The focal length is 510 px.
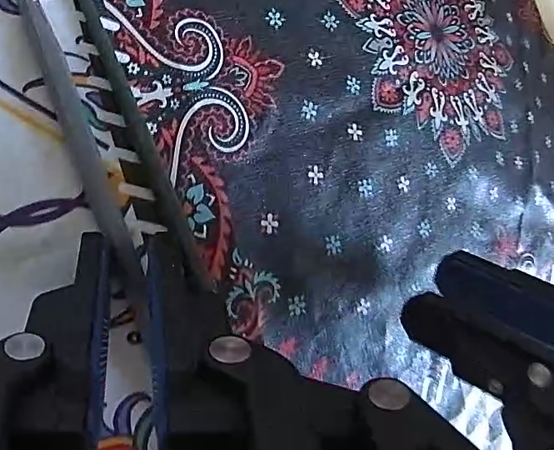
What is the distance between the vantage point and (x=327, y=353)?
0.523ft

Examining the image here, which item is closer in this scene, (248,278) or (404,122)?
(248,278)

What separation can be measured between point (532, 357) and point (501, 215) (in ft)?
0.319

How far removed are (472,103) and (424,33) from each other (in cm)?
3.7

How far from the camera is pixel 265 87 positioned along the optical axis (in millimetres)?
153

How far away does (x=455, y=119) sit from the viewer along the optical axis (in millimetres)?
197

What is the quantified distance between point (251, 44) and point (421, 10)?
0.090 meters

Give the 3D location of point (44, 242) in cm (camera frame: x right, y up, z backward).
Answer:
(-5.7, -0.6, -11.8)

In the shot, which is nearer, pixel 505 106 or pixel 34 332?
pixel 34 332

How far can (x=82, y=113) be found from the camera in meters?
0.122

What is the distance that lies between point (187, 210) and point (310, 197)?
4.1 centimetres

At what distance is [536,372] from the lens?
0.120 metres

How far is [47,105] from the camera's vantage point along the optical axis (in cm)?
11.9

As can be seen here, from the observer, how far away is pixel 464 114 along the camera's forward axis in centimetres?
20.2

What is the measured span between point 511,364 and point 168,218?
10.5cm

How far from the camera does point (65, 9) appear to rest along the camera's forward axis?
12.3 centimetres

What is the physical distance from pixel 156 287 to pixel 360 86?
109 millimetres

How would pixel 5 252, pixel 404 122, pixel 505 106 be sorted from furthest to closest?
pixel 505 106 → pixel 404 122 → pixel 5 252

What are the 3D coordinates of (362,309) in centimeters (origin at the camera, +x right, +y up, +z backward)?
(2.9, -2.8, -16.7)

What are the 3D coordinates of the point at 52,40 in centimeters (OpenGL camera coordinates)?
(-5.9, 4.9, -12.0)

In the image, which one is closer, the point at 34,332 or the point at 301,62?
the point at 34,332

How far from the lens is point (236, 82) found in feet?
0.486

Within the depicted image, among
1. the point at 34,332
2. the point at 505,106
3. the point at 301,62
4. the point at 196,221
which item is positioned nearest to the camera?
the point at 34,332
